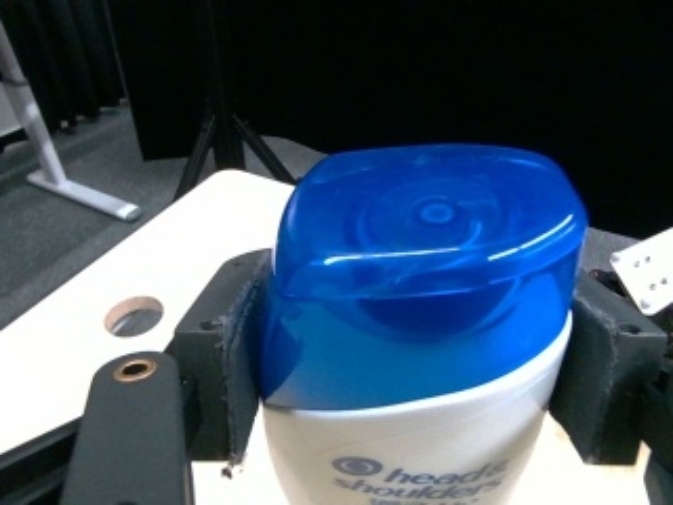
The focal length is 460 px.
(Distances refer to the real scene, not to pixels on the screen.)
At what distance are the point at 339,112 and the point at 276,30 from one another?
11.40 inches

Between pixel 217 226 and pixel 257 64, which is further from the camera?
pixel 257 64

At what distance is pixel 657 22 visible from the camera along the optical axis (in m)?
0.81

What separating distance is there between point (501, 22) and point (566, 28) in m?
0.13

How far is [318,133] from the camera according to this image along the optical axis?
1.43m

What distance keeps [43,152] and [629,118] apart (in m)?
1.70

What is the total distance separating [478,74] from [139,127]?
106.0cm

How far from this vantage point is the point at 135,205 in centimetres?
159.2

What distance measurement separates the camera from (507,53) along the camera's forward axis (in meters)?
0.99

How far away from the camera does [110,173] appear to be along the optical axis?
1.73 metres

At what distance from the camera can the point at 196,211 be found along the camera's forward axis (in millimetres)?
525

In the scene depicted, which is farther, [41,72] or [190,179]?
[41,72]

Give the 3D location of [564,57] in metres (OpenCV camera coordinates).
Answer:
(0.477, -0.406, 0.927)

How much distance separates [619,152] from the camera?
0.96m

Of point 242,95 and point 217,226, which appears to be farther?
point 242,95

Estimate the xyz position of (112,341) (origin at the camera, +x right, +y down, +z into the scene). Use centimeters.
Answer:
(-18.6, 7.4, 38.4)

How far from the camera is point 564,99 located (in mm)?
971
